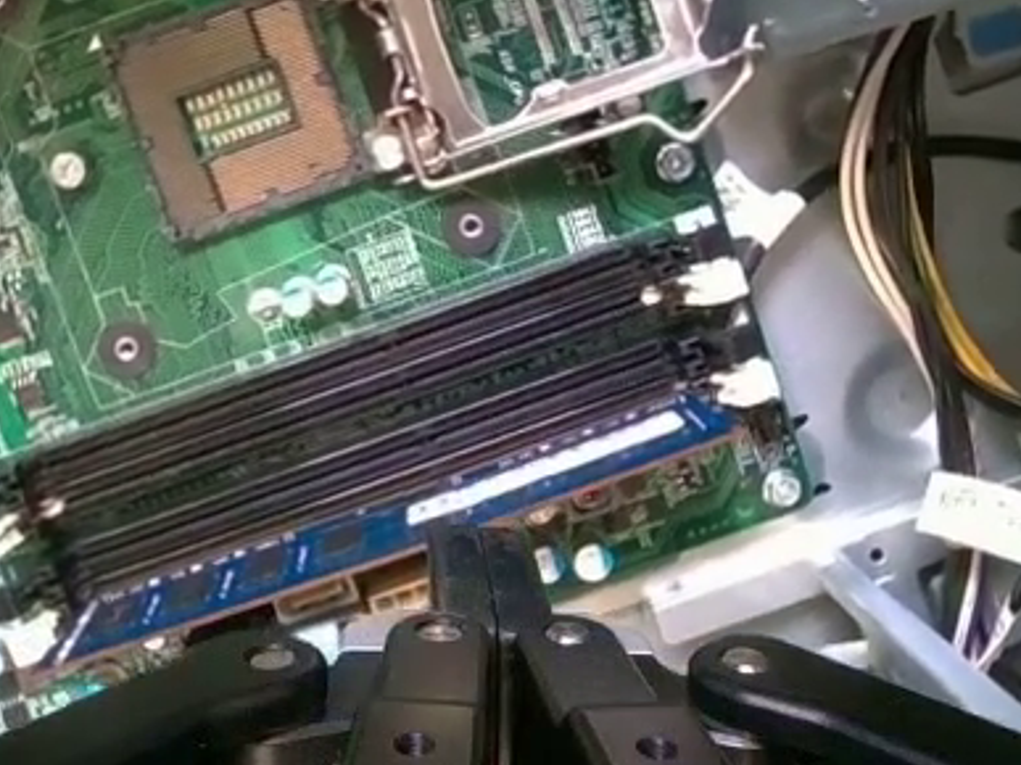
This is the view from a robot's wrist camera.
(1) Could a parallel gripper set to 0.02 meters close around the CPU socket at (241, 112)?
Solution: nope
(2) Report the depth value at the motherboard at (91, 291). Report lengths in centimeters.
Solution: approx. 21.2 centimeters
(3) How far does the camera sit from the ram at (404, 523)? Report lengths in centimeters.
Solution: approx. 19.5 centimeters
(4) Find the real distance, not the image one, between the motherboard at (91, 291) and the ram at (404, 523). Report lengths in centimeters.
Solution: approx. 7.9 centimeters
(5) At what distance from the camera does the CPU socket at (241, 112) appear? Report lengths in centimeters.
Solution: approx. 20.8 centimeters
